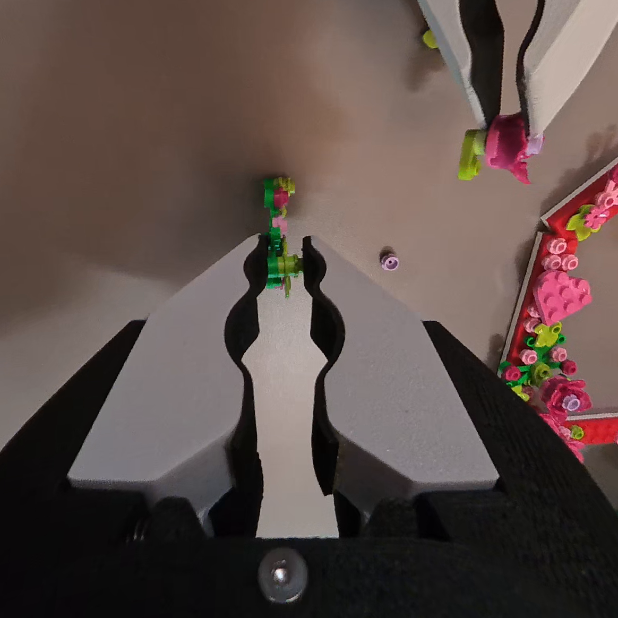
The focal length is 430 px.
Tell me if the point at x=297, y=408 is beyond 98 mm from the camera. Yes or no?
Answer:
yes
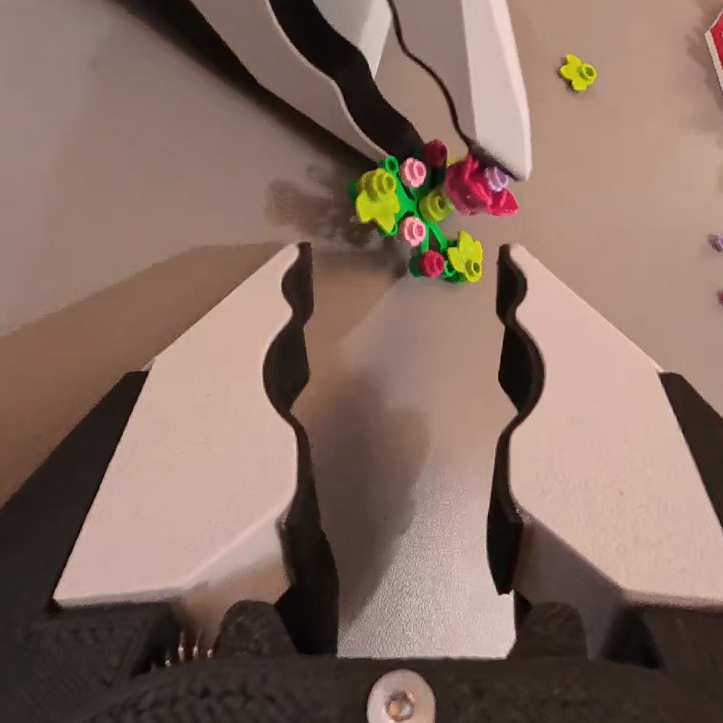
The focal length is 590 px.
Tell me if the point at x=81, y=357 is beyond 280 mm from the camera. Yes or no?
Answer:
no
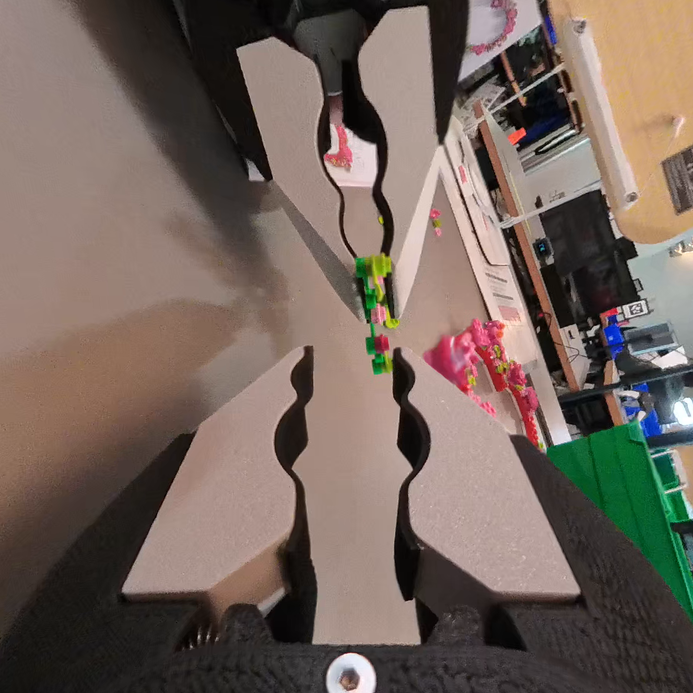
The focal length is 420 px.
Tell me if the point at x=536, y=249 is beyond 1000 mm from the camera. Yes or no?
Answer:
yes
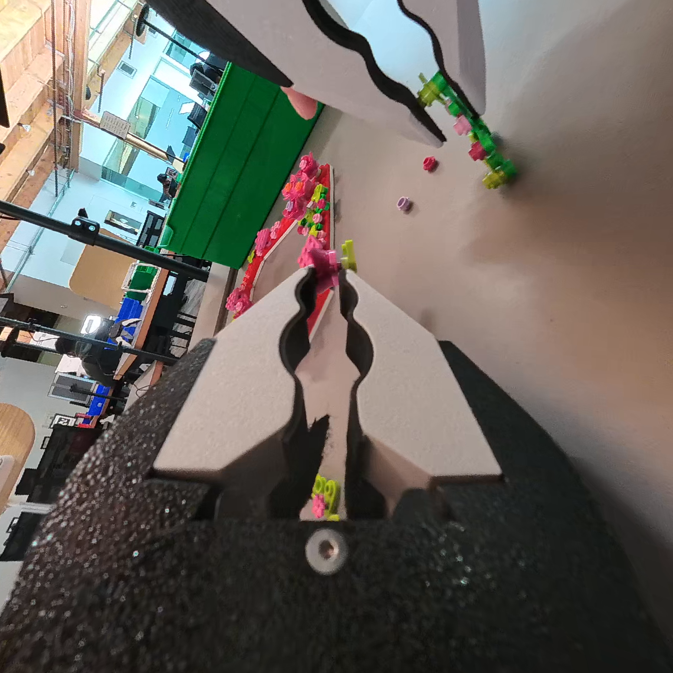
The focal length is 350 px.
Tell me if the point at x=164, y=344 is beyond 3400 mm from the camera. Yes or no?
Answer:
no
